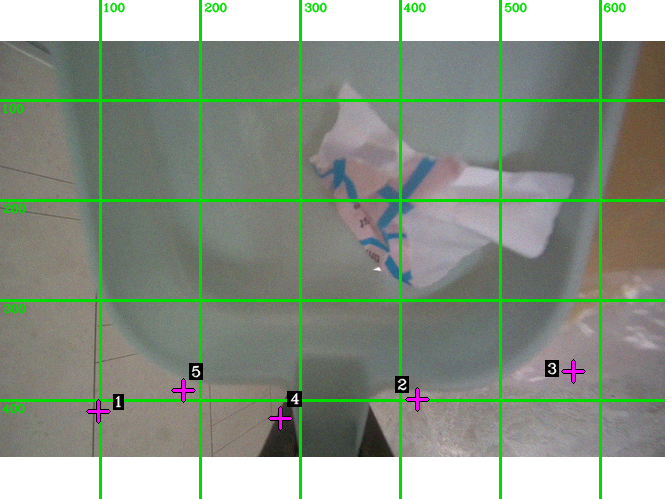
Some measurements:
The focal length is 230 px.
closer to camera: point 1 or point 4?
Point 4
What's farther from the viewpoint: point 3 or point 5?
Point 5
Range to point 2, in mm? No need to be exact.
350 millimeters
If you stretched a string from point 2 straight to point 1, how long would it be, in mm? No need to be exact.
403 millimeters
